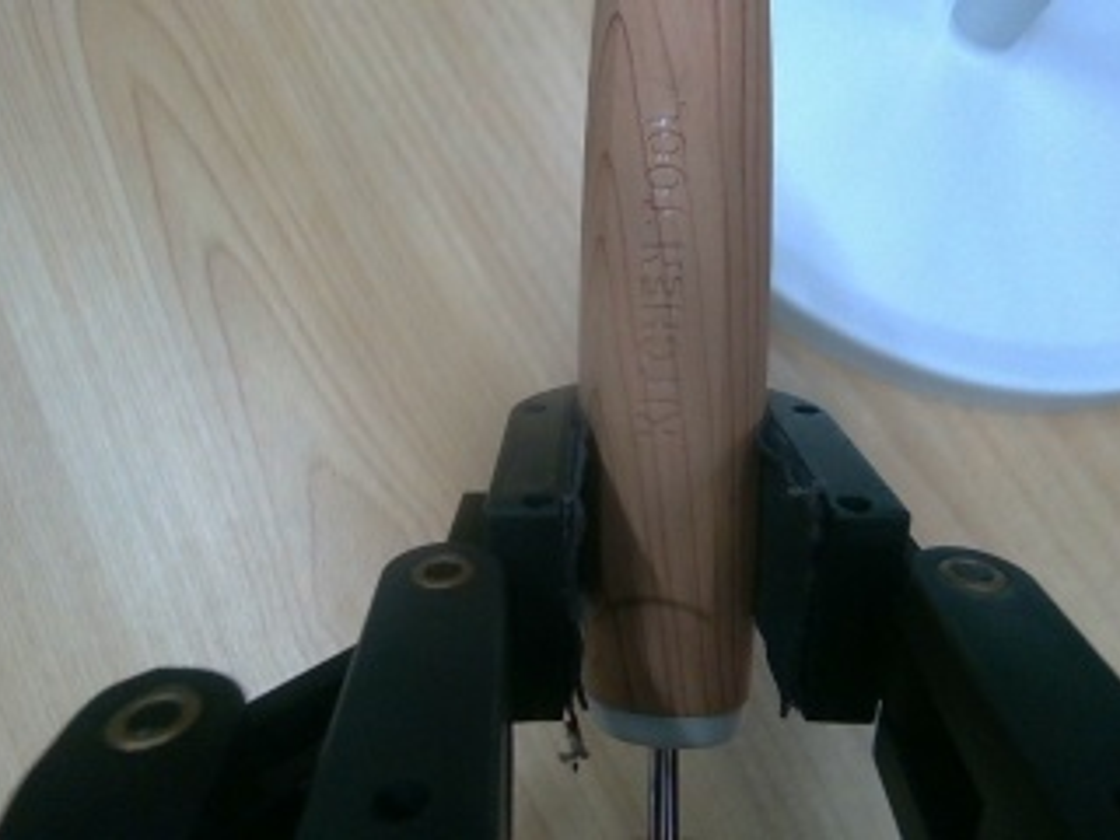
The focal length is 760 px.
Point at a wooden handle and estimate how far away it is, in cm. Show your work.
Pixel: (673, 358)
Edge pixels: (582, 360), (764, 360)
Size in the image = 764 - 582 = 182 px
True size ≈ 2.3 cm
Depth = focal length · true size / size in the image = 760 · 2.3 / 182 = 9.6 cm
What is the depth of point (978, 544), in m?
0.172
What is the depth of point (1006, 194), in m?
0.189
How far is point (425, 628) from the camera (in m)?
0.063
